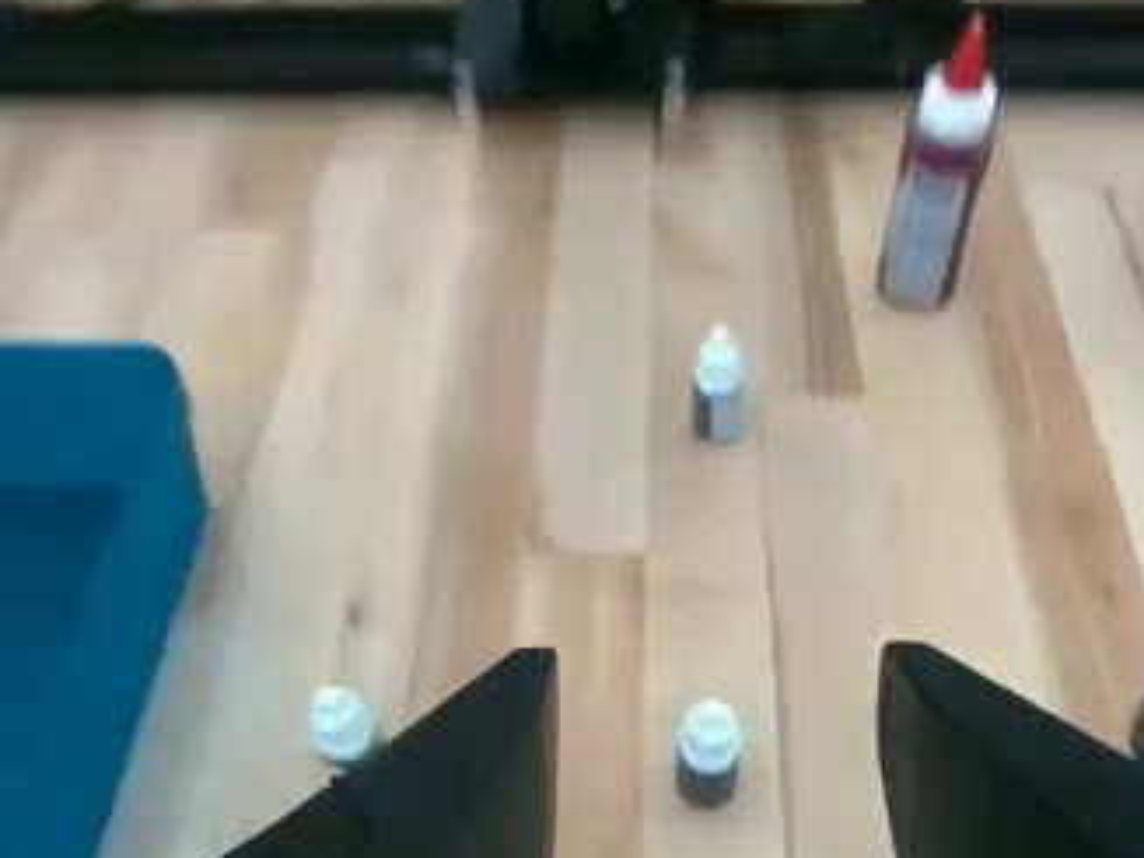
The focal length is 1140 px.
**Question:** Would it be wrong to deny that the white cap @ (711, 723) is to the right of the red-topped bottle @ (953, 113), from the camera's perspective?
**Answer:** no

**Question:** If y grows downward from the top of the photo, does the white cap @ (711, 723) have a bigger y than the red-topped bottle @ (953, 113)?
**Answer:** yes

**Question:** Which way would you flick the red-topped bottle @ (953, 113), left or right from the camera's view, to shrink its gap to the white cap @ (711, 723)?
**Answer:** left

